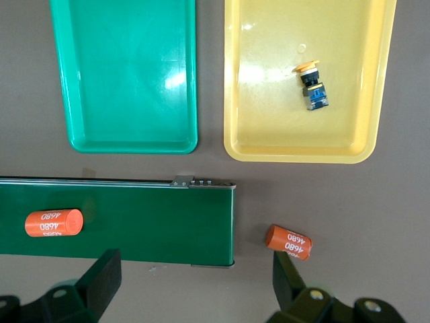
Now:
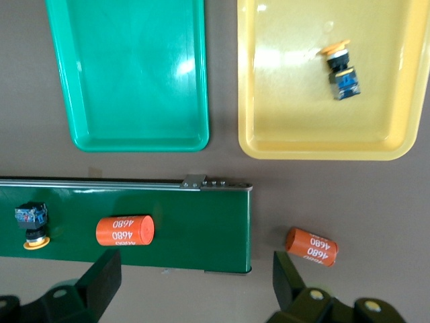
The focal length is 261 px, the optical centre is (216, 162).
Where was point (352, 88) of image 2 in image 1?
[322, 100]
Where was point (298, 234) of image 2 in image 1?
[277, 230]
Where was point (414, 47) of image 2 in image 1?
[371, 68]
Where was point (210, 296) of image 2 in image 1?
[195, 292]
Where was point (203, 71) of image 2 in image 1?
[193, 82]
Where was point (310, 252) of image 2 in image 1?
[287, 247]
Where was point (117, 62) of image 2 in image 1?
[115, 71]
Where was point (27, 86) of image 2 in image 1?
[28, 91]
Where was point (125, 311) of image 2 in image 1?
[112, 309]
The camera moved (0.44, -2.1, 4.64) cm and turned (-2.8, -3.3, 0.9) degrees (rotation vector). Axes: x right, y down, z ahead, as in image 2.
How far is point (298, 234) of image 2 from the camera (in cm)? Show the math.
Same point in image 1: (277, 230)
Lens distortion: small
Without the rotation = (277, 230) rotated by (2.8, 3.3, -0.9) degrees = (293, 216)
Shift in y = 216 - 234 = -18 px
Pixels from centre = 216 - 162 = 54 px
Depth = (focal length * move down - pixels from centre * move ahead) / shift = (261 * (-2.1) - 54 * 4.64) / (-18) = (-548.1 - 250.56) / (-18) = -798.66 / (-18) = 44.4 cm
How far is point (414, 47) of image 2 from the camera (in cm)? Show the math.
Same point in image 1: (371, 68)
Lens distortion: small
Without the rotation = (371, 68) rotated by (2.8, 3.3, -0.9) degrees = (394, 47)
Shift in x = 394 - 414 = -20 px
Pixels from centre = 394 - 216 = 178 px
Depth = (focal length * move right - pixels from centre * move ahead) / shift = (261 * 0.44 - 178 * 4.64) / (-20) = (114.84 - 825.92) / (-20) = -711.08 / (-20) = 35.6 cm
